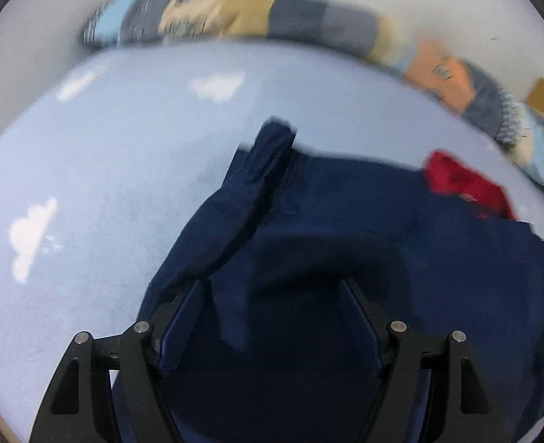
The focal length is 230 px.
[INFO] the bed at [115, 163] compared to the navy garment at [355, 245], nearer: the navy garment
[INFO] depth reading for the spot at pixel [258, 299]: 0.108 metres
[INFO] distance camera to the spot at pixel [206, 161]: 0.186 metres
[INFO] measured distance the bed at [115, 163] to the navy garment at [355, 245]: 0.220 metres
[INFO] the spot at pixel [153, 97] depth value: 0.247 metres
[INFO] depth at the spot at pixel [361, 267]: 0.117 metres
